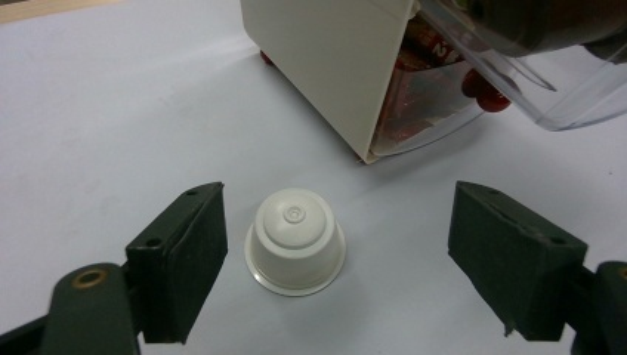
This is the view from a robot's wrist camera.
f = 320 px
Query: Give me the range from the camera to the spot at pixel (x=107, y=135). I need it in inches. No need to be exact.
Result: 8 inches
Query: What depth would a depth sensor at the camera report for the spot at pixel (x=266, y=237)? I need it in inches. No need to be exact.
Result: 6 inches
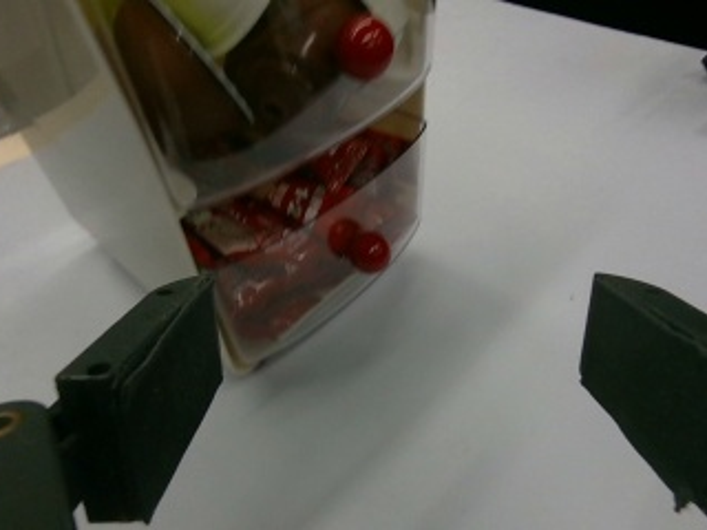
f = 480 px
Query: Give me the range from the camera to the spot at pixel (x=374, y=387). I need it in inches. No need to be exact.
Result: 8 inches
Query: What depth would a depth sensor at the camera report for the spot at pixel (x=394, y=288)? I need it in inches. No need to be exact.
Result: 10 inches
